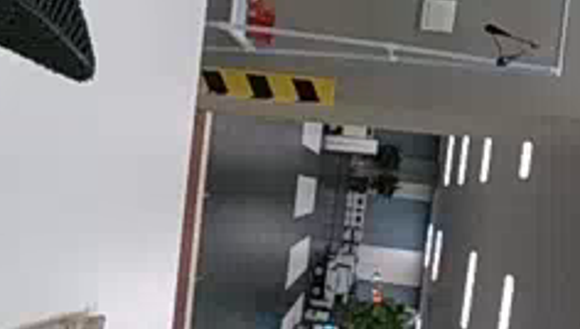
The actual distance between the point at (234, 158) and the point at (246, 121) is close to 0.39 metres.
The actual distance between the point at (124, 254) and the point at (207, 261) is close to 3.02 metres.
The actual distance between the point at (568, 300) and the point at (431, 109) is close to 3.13 metres.
By my estimate, the point at (246, 121) is 4.07 metres from the camera.
